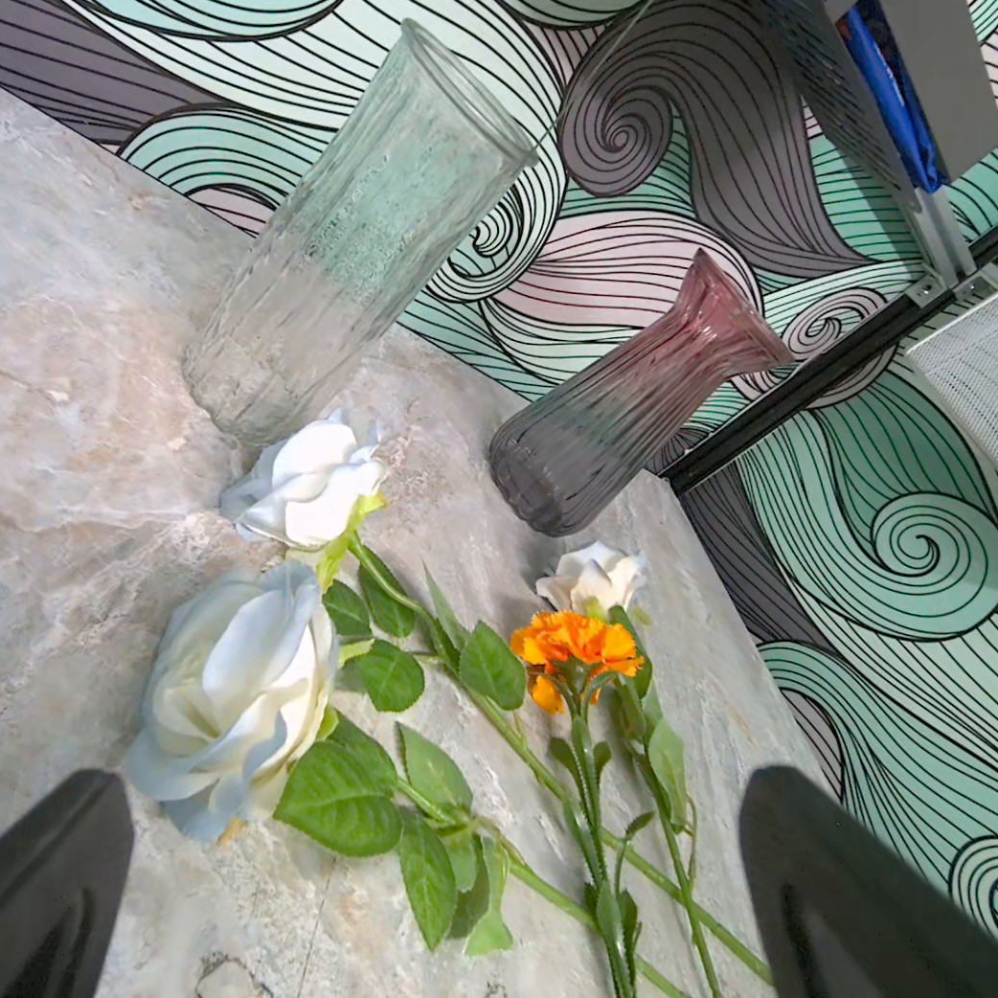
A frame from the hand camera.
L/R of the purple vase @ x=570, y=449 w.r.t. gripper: right
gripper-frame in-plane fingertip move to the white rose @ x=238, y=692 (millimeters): 62 left / 73 down
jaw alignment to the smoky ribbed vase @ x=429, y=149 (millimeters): 2 left / 66 up
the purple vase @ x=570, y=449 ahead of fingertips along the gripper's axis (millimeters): 373
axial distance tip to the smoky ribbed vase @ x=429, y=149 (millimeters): 228
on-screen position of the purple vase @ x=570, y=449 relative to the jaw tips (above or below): above
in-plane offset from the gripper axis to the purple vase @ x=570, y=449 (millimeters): 105 right / 145 down
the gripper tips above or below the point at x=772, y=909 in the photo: above
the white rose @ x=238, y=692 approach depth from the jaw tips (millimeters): 86
